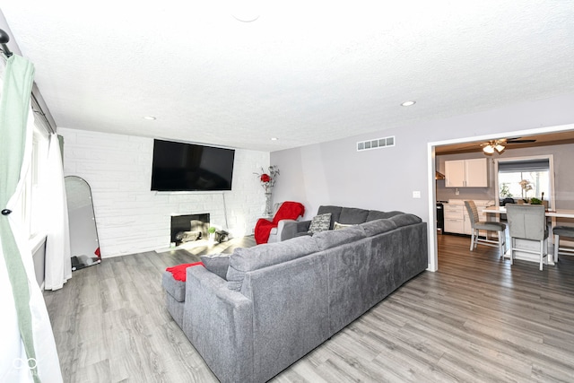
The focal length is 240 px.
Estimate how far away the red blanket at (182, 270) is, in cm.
238.3
